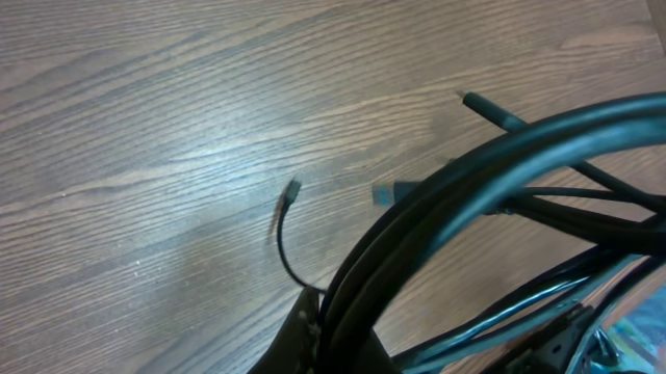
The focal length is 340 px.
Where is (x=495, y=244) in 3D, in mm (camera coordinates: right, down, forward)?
(214, 76, 446)

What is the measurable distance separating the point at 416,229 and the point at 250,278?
30.0cm

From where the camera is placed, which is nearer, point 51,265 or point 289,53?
point 51,265

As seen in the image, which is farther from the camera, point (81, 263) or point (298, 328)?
point (81, 263)

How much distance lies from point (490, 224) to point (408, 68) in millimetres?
232

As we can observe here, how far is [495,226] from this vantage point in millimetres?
448

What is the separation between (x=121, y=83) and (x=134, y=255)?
6.47 inches

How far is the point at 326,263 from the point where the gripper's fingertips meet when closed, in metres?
0.280

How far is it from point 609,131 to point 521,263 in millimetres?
451

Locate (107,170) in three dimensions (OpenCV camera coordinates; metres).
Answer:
(-0.210, -0.015, 0.311)

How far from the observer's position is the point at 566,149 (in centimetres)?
7.0

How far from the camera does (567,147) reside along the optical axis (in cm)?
7.0

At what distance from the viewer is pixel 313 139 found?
1.243ft

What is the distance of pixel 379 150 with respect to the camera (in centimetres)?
40.4

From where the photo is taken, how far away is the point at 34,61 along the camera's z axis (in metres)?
0.301

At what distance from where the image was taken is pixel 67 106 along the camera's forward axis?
0.306 meters

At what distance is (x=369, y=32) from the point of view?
415mm

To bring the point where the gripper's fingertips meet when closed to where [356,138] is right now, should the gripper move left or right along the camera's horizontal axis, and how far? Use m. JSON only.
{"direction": "right", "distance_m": 0.027}

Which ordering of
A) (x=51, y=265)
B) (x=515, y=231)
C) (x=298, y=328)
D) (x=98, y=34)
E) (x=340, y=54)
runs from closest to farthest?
(x=298, y=328), (x=51, y=265), (x=98, y=34), (x=340, y=54), (x=515, y=231)

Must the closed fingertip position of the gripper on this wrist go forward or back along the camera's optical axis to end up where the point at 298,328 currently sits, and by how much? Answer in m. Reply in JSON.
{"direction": "back", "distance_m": 0.026}

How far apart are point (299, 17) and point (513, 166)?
37.8 cm

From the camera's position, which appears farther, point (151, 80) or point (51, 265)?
point (151, 80)

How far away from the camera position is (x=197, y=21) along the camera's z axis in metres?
0.350

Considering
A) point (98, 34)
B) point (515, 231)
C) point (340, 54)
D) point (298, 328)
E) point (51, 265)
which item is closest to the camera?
point (298, 328)

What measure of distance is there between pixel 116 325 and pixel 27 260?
0.092 meters

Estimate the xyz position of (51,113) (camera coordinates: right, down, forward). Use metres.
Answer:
(-0.255, -0.066, 0.302)

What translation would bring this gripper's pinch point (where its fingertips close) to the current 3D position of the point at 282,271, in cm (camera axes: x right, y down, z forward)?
(-5.3, 5.5, 25.9)
